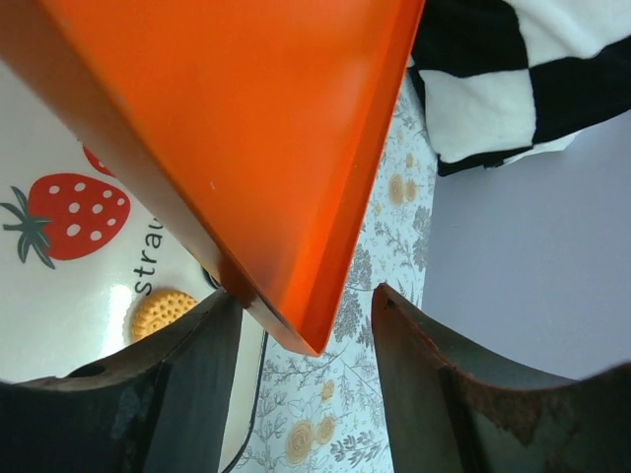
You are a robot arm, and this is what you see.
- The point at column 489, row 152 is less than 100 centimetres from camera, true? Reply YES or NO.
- YES
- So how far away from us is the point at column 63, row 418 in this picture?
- I'd say 4.7 centimetres.
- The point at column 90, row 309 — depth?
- The depth is 23.5 centimetres.
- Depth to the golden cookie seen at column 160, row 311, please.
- Maybe 25.8 centimetres.
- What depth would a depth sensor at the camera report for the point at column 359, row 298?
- Depth: 46.4 centimetres.
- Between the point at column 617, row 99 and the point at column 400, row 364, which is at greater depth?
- The point at column 617, row 99, I'd say.
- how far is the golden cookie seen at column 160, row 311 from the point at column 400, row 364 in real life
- It's about 19.4 centimetres.
